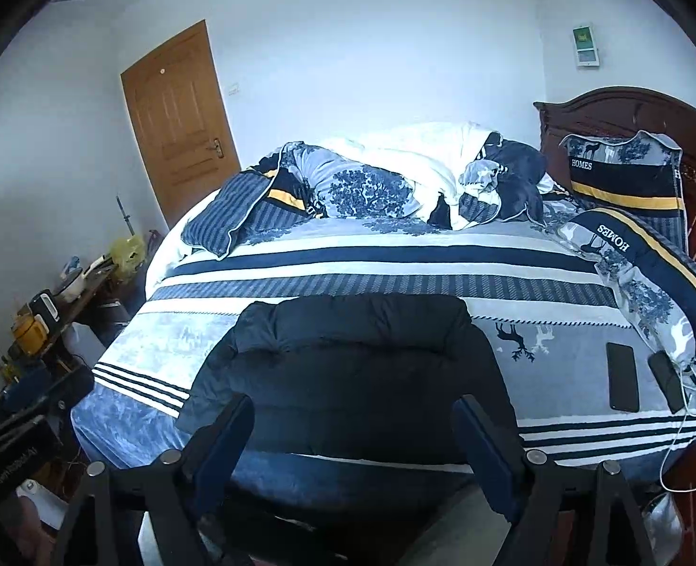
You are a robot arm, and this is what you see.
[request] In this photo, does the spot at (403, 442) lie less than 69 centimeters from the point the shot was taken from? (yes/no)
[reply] Yes
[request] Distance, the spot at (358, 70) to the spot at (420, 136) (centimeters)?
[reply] 104.9 centimeters
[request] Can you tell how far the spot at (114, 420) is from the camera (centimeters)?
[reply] 46.9 centimeters
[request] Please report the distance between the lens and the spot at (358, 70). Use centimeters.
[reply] 165.5 centimeters
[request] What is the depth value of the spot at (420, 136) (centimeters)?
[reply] 111.6 centimeters
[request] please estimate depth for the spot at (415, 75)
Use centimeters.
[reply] 162.4 centimeters
